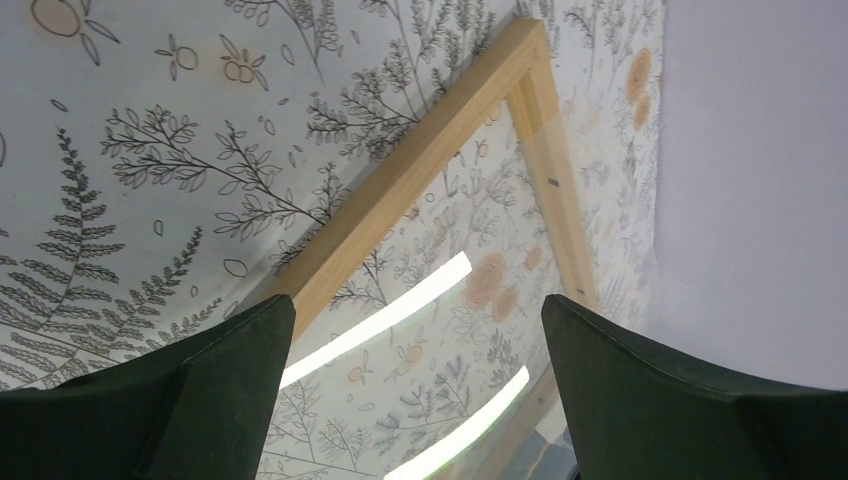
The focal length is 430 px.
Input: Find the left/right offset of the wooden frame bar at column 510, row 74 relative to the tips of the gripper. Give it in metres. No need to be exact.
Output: 0.04 m to the right
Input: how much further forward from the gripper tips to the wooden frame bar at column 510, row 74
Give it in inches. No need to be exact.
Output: 4 in
